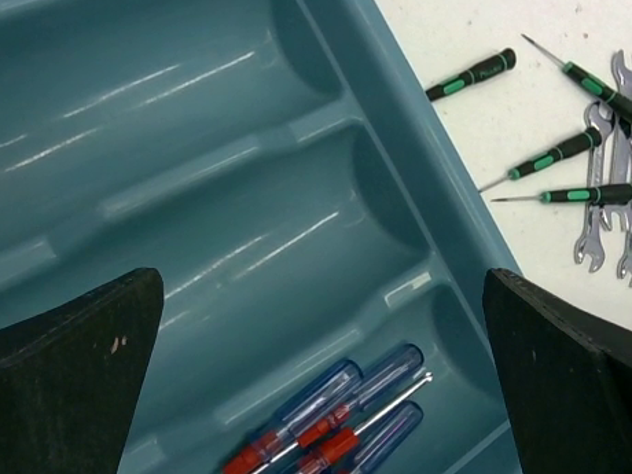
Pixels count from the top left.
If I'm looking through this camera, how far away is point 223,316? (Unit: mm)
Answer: 351 mm
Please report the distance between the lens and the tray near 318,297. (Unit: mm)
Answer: 367 mm
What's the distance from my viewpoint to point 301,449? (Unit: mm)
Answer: 345 mm
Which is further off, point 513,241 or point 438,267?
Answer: point 513,241
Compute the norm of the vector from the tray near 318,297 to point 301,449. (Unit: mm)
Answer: 98 mm
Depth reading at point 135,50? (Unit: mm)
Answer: 348 mm
